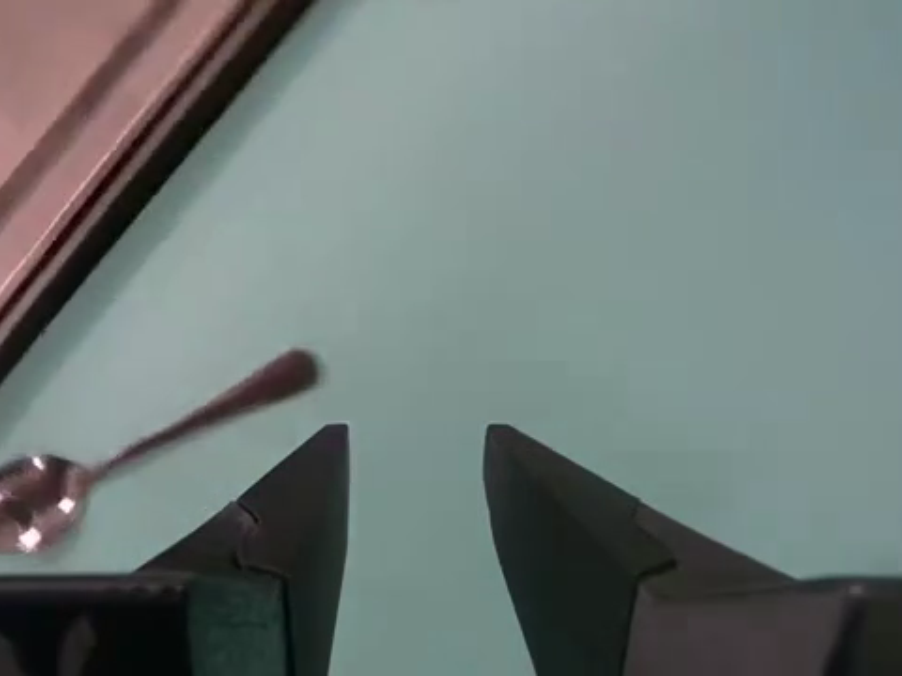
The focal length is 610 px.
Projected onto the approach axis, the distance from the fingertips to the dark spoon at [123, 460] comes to 13.1 centimeters.
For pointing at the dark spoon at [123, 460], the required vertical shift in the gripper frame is down.
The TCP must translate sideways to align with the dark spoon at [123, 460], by 11.3 centimeters to the left.
